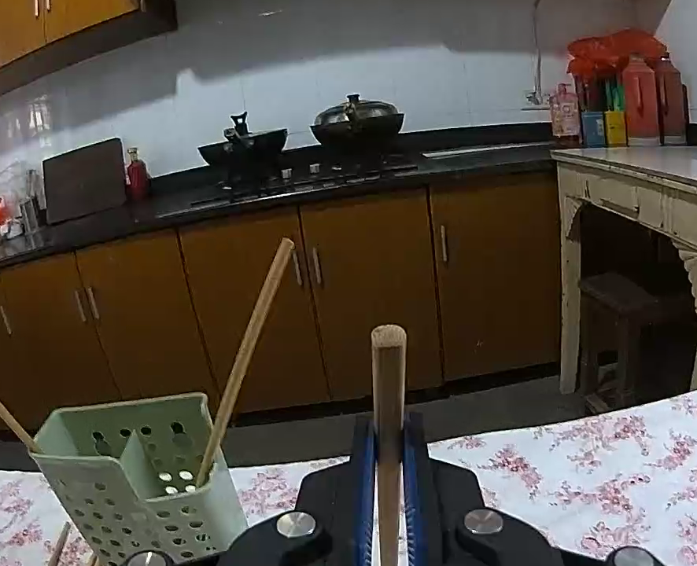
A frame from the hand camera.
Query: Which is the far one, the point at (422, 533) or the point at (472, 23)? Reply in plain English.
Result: The point at (472, 23), by depth.
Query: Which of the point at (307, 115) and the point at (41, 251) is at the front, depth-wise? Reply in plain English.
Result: The point at (41, 251), I think.
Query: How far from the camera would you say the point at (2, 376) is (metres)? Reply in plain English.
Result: Approximately 1.56 m.
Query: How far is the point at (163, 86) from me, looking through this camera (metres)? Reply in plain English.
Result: 1.81 m or so.
